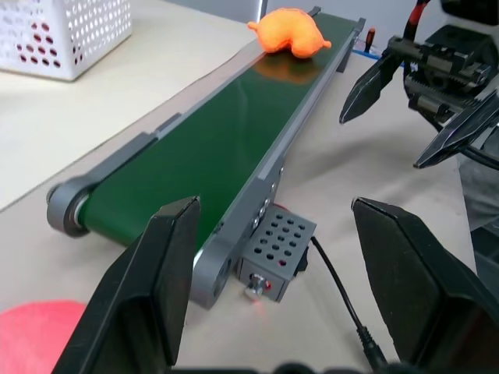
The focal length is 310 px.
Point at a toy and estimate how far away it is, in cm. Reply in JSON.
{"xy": [291, 32], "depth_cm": 41.2}
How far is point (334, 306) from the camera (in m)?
0.23
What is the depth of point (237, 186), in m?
0.22
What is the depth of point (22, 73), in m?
0.41
